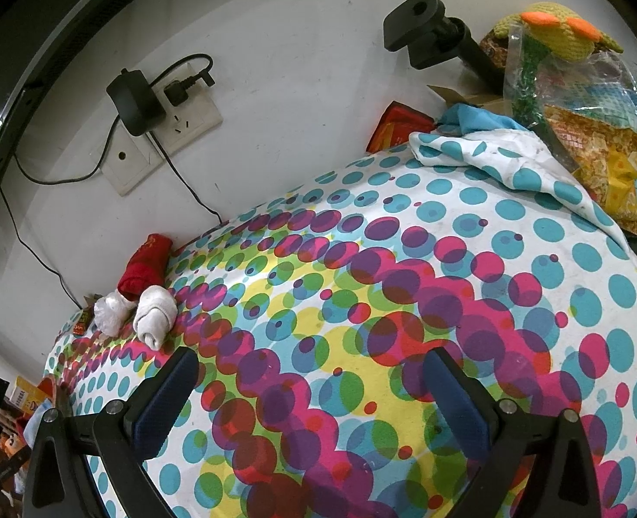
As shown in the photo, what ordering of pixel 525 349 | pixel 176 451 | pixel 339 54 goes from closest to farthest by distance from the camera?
pixel 525 349 → pixel 176 451 → pixel 339 54

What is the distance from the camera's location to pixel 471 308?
0.413 feet

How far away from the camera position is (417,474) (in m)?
0.080

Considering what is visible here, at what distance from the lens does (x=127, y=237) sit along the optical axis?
1.045ft

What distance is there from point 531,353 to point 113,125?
42.0 centimetres

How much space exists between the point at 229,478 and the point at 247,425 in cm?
3.7

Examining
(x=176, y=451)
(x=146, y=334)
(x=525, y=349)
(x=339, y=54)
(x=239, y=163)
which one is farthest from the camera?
(x=239, y=163)

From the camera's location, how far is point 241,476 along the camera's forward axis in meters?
0.106

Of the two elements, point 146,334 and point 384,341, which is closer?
point 384,341

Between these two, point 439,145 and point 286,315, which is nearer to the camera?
point 286,315

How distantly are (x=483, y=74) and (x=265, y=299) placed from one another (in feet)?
1.106

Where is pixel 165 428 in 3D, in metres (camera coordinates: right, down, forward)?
(-0.053, 0.058, 0.068)

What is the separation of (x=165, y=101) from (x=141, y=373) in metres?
0.284

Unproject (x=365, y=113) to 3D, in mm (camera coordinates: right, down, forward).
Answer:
(55, -169, 275)

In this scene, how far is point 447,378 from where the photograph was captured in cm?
8.5

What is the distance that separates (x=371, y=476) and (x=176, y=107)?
0.347 meters

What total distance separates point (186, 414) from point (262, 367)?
0.235 ft

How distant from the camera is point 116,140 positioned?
230 mm

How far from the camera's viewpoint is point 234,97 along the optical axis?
241 millimetres

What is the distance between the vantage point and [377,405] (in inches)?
4.44

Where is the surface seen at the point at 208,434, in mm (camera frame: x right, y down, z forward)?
(-70, 111, 133)

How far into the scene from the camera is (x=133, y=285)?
0.255 metres

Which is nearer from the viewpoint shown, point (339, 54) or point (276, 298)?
point (276, 298)
